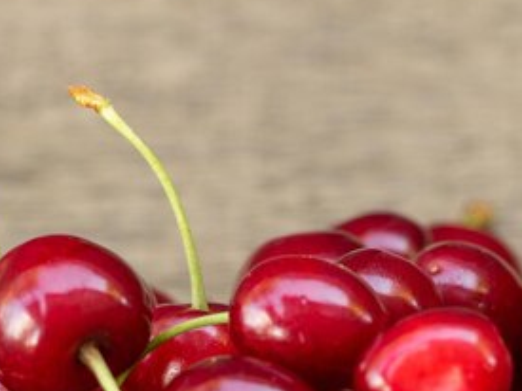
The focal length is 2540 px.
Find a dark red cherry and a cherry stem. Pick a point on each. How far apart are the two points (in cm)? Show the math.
Dark red cherry: pixel (59, 316), depth ≈ 30.4 cm
Cherry stem: pixel (160, 175), depth ≈ 33.7 cm
Gap in the image plane ≈ 2.1 cm
Depth gap = 33.7 − 30.4 = 3.3 cm
Straight-line distance = √(gap in the image plane² + depth gap²) = √(2.1² + 3.3²) = 3.9 cm
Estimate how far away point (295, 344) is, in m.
0.31
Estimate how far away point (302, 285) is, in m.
0.31
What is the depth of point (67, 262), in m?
0.31
